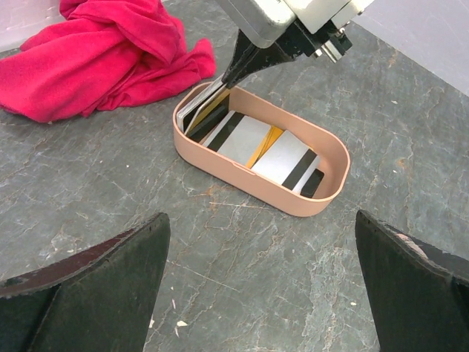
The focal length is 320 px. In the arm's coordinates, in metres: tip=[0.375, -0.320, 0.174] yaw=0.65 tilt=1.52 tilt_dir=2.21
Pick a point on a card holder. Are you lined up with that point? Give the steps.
Card holder: pixel (300, 206)
Spot straight below the gripper: (226, 310)
Error right in the picture ≈ 0.064 m
Error up in the picture ≈ 0.092 m
Picture right, in the arm's axes = (cos(yaw), sin(yaw)) = (cos(0.65), sin(0.65)) = (0.796, 0.605)
Picture up, in the arm's axes = (-sin(yaw), cos(yaw)) = (-0.605, 0.796)
Move = error right × picture right + error up × picture up = 0.064 × (0.796, 0.605) + 0.092 × (-0.605, 0.796) = (-0.005, 0.112) m
Goal = tip + move = (0.375, -0.320) + (-0.005, 0.112) = (0.370, -0.208) m
Distance to move = √((-0.005)² + 0.112²) = 0.112 m
Lined up (within 0.02 m)? 0.112 ≥ 0.02, so no
